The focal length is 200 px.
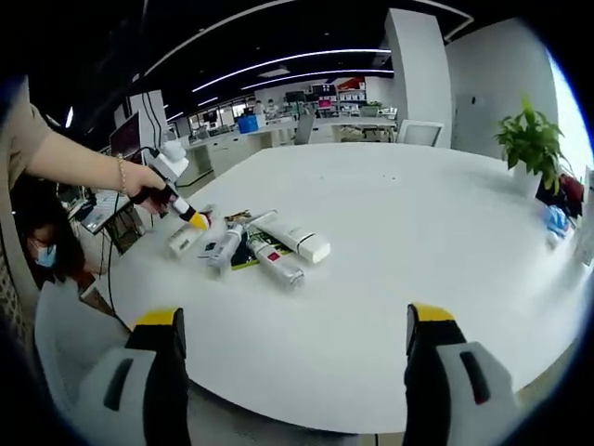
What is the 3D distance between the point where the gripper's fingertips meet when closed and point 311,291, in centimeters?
13.4

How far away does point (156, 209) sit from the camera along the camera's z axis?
13.68 inches

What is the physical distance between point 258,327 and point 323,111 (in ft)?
17.31

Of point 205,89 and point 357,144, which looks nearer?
point 357,144

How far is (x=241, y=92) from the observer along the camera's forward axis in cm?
499.5

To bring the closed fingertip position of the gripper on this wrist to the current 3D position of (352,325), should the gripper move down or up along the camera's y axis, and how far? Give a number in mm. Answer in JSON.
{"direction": "down", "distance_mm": 66}

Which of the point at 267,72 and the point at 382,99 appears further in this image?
the point at 382,99

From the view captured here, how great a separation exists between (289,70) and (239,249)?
6386 millimetres

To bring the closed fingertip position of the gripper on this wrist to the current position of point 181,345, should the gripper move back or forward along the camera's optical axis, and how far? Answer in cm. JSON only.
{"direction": "back", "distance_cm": 5.7}

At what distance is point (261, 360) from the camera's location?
178 mm

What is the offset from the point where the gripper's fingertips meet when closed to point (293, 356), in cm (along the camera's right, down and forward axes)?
(-1.2, 9.2, 5.2)

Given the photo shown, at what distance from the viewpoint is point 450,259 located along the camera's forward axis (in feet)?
0.79

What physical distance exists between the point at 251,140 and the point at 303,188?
2.41 meters

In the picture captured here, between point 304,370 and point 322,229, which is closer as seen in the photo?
point 304,370

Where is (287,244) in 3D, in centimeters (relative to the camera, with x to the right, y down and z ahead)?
(-1.2, 3.7, 32.9)

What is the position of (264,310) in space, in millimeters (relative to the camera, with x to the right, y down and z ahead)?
(-41, 117, 239)

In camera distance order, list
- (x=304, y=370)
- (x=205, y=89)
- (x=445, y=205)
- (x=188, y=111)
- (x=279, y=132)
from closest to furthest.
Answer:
(x=304, y=370) → (x=445, y=205) → (x=279, y=132) → (x=205, y=89) → (x=188, y=111)

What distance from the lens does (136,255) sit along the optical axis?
1.293ft

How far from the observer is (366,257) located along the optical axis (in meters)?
0.29

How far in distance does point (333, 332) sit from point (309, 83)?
265.18 inches

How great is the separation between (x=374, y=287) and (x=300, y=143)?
2.02 metres

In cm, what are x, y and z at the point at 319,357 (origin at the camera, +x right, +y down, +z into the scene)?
(2.7, 14.6, 17.4)

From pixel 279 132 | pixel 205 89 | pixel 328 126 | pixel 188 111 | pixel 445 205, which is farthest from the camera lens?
pixel 188 111

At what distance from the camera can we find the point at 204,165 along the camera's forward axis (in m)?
3.58

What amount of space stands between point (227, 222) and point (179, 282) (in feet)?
0.63

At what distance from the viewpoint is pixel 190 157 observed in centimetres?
325.1

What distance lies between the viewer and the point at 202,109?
4949 mm
